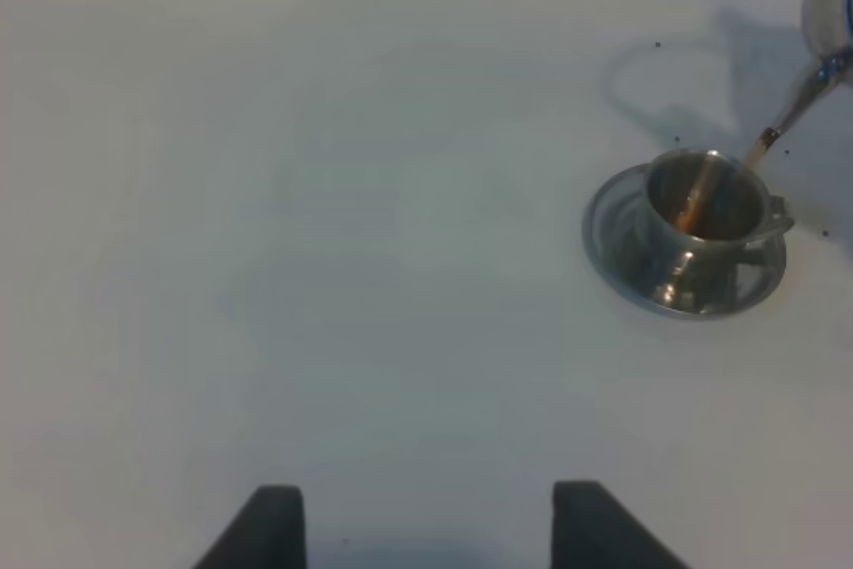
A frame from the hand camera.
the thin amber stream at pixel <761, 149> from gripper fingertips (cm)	38.9
